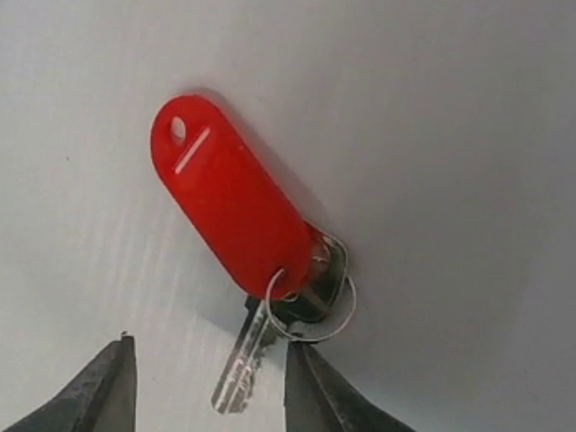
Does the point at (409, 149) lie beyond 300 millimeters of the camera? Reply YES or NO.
NO.
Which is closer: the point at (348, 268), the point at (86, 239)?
The point at (348, 268).
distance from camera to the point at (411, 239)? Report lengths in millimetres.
136 millimeters.
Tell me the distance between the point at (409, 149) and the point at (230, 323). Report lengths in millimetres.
56 millimeters.
